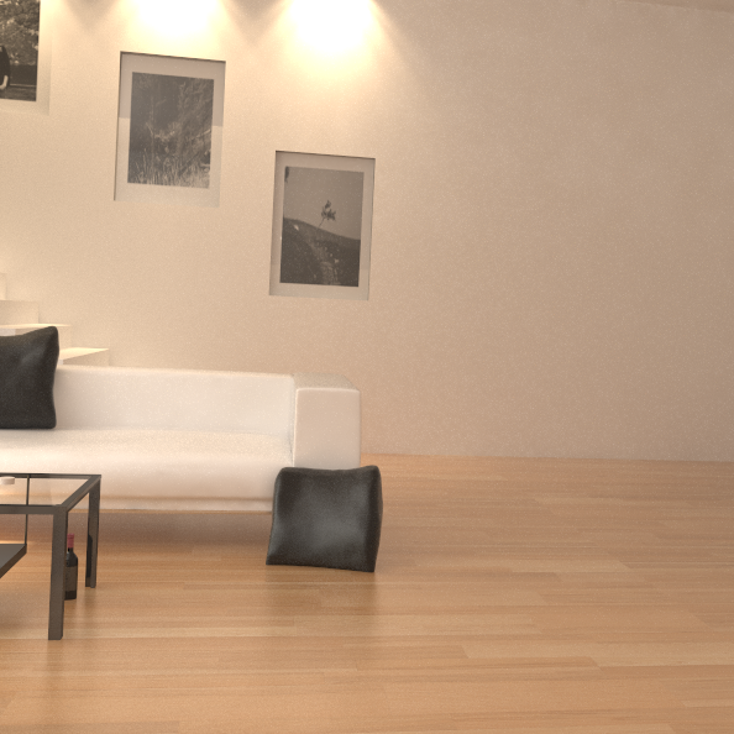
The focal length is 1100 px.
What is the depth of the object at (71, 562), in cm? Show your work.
Endpoints: (72, 533), (70, 599)
Physical span ~ 23.9 cm
Apparent span = sqrt((72 - 70)**2 + (599 - 533)**2) = 66 px
Depth = focal length * physical span / apparent span = 1100 * 23.9 / 66 = 398.3 cm
